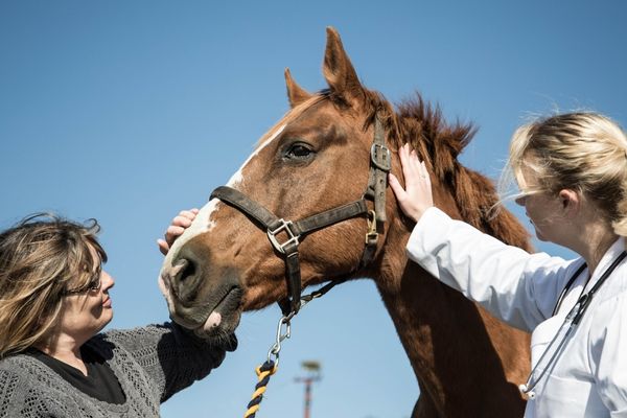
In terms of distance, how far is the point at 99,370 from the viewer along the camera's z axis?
3.08 meters

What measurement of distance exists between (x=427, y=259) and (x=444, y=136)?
2.71 ft

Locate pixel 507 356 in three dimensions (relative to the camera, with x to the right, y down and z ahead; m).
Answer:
(0.91, 0.70, 3.26)

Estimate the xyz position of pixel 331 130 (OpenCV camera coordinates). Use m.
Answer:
(0.09, -0.39, 3.42)

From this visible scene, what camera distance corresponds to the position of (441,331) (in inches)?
128

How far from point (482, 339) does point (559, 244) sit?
992 millimetres

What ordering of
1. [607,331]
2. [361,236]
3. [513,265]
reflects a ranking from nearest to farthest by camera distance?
[607,331] → [513,265] → [361,236]

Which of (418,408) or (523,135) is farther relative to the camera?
(418,408)

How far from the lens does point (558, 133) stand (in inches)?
93.1

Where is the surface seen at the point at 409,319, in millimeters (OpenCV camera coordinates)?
(459, 530, 3318)

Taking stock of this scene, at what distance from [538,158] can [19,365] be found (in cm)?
212

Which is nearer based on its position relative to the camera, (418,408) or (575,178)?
(575,178)

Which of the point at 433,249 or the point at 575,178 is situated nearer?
the point at 575,178

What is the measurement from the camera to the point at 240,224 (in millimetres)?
3193

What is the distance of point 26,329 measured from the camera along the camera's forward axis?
284 cm

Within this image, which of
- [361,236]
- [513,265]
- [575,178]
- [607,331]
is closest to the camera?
[607,331]

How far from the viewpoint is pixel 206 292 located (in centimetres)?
307

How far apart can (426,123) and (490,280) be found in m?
1.11

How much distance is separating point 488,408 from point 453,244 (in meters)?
0.78

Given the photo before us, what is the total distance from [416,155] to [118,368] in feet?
5.76

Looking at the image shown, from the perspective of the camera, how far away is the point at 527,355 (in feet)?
10.9

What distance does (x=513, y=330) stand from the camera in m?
3.37

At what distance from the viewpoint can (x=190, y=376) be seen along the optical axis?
3479 mm
